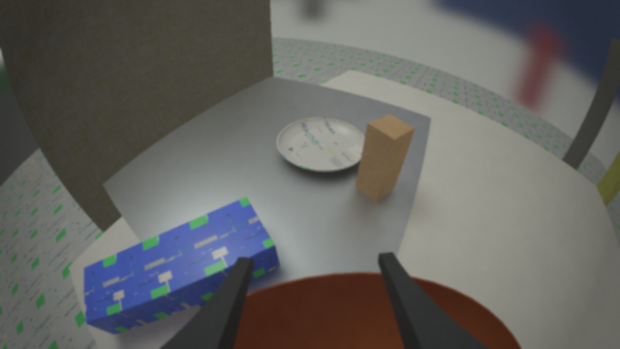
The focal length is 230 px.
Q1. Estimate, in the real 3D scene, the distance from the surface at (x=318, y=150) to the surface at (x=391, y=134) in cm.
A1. 14 cm

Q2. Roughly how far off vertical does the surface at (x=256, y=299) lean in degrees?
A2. 6°

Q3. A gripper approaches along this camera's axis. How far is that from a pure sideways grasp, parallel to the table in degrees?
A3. 43°

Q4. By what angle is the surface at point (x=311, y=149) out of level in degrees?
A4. 0°

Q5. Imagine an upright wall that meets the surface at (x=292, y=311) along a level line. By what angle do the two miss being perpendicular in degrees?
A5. 64°

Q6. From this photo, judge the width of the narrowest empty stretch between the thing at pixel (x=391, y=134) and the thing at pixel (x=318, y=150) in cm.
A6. 2 cm

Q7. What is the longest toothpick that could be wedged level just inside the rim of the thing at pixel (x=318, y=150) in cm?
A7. 13 cm

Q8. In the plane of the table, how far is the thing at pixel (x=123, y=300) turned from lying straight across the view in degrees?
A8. 33°

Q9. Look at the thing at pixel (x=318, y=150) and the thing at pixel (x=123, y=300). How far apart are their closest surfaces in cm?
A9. 9 cm

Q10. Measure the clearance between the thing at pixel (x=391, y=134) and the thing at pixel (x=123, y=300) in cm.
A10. 13 cm

